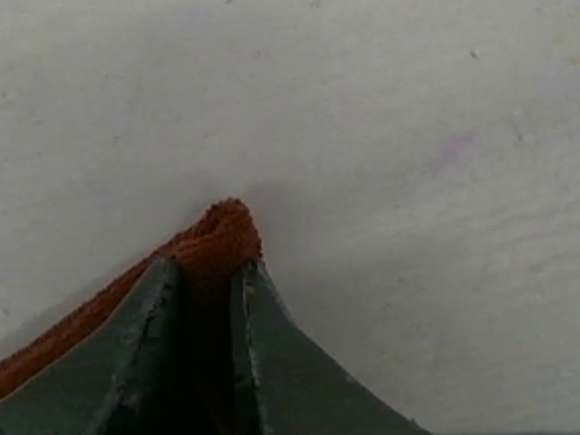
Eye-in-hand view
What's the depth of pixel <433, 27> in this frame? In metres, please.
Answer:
0.153 m
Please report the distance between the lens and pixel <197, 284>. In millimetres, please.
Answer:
148 mm
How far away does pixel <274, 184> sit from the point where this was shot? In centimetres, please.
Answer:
15.6 cm
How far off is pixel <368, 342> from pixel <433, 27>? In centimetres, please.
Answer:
6.4 cm
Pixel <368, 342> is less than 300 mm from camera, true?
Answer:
Yep
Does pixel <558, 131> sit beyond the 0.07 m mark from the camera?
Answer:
Yep
